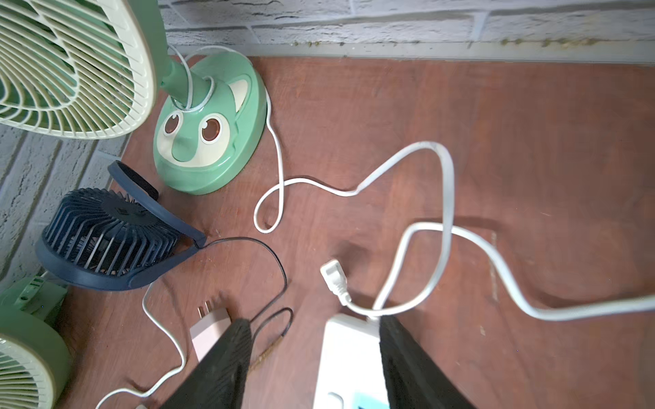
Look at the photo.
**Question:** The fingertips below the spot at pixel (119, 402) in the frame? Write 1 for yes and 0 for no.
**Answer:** 0.

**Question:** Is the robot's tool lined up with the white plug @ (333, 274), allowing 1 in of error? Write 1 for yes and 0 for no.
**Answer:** 0

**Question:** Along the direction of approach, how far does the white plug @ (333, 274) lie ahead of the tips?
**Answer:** 0.110 m from the fingertips.

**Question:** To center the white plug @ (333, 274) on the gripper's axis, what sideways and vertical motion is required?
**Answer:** Move the gripper 0.011 m to the right and 0.071 m down.

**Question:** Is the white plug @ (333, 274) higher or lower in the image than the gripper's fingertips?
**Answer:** In the image, the white plug @ (333, 274) appears higher than the gripper's fingertips.

